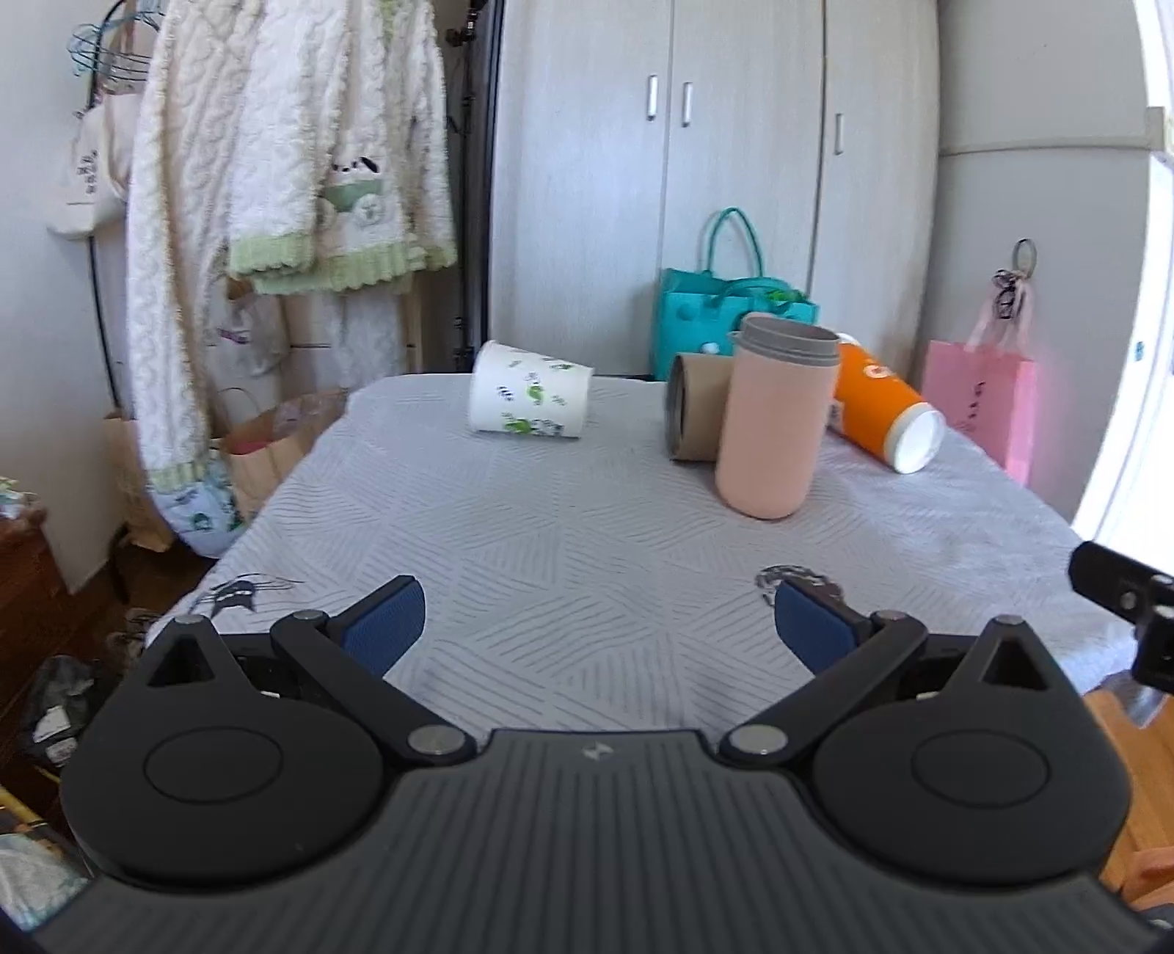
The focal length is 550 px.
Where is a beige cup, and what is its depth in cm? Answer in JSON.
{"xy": [784, 362], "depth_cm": 27.2}
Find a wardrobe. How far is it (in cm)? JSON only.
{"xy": [646, 117], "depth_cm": 93.6}
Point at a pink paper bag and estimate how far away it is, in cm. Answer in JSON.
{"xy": [984, 385], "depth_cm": 87.6}
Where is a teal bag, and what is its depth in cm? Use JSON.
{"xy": [698, 312], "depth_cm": 91.9}
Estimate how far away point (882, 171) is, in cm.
101.5
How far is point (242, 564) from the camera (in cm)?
23.2
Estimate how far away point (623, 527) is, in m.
0.304
